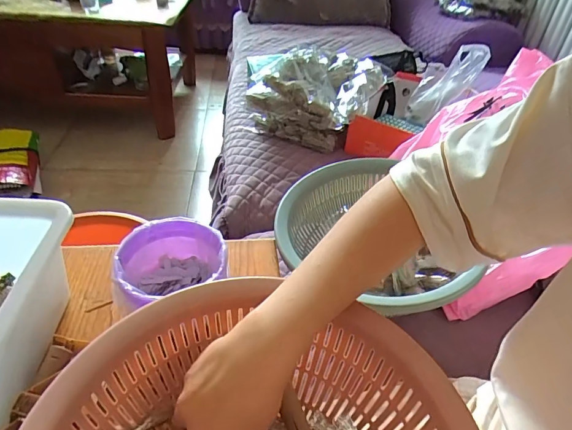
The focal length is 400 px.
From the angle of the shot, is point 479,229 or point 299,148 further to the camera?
point 299,148

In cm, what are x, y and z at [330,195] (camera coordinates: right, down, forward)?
(7.3, -3.2, 65.5)

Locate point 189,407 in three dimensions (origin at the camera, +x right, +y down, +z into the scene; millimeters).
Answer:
(-67, 133, 277)

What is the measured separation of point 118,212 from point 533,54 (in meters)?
0.803

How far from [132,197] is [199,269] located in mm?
1116

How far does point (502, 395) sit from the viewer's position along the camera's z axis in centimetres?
34.9

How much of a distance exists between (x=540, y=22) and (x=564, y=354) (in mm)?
1407

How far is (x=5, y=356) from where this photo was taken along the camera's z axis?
32.4 centimetres

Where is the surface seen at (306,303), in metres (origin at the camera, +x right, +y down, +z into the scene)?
(0.014, 0.061, 0.276)

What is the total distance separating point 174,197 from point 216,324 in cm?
127.1

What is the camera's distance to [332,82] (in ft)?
2.916

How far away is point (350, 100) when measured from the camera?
0.805 metres

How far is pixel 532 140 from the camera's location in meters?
0.265

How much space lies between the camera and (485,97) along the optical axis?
25.51 inches

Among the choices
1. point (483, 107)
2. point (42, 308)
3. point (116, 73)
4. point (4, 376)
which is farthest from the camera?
point (116, 73)

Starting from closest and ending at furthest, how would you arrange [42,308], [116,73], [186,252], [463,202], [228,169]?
1. [463,202]
2. [42,308]
3. [186,252]
4. [228,169]
5. [116,73]

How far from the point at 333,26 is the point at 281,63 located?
2.793 ft

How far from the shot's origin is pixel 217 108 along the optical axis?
1.855 meters

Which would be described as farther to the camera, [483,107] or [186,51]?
[186,51]

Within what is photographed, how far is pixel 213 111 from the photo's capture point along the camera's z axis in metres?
1.835

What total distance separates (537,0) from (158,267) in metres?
1.512

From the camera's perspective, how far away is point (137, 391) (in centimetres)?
32.0

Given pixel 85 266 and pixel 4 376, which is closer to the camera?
pixel 4 376
